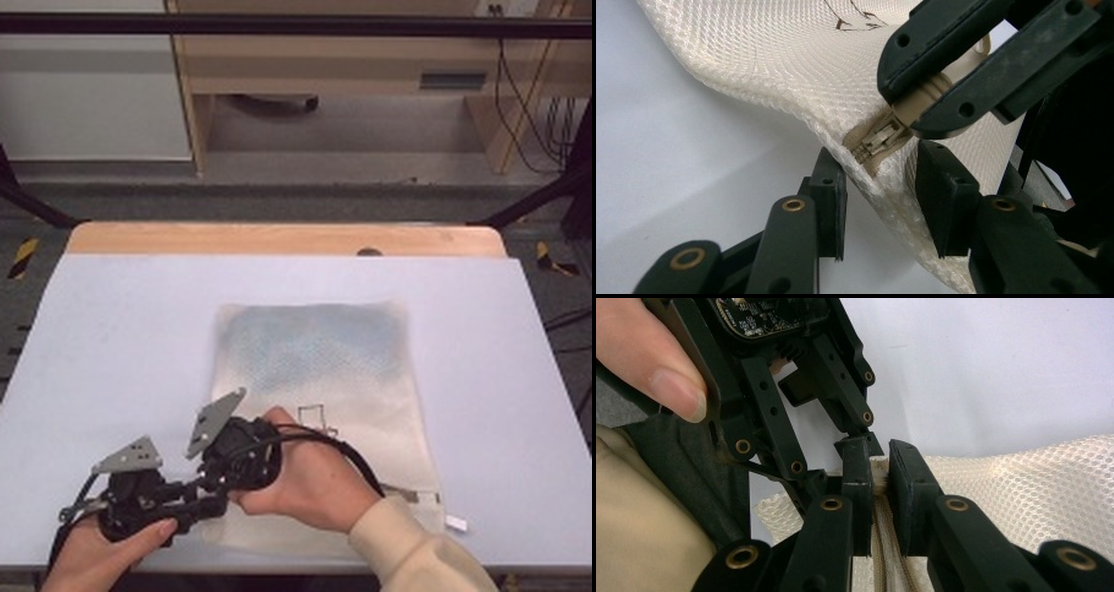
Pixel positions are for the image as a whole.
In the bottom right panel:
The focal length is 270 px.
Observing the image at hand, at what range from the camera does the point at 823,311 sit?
126 millimetres

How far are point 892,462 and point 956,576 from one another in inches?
1.58

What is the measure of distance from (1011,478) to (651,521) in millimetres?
261

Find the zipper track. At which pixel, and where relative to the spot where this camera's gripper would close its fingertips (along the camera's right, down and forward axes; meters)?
(889, 560), offset (0.004, 0.034, -0.019)

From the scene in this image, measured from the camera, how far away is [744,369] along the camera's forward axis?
0.098 meters

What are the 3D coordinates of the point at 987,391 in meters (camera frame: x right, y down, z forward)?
(0.096, -0.038, 0.191)

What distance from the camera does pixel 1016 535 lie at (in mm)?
140

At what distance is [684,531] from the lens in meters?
0.223

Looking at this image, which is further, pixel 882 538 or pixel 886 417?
pixel 886 417

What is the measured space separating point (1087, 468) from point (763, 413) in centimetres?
16.0

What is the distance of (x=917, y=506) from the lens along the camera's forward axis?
2.86 inches

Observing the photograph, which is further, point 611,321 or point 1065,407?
point 1065,407

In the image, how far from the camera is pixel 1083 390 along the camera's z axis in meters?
0.191

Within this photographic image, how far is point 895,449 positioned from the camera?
93mm

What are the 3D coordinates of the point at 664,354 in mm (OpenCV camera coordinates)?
(-63, -30, 87)

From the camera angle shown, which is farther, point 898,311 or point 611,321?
point 898,311

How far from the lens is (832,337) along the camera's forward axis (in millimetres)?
138

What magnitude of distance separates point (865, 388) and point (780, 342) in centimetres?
5.0
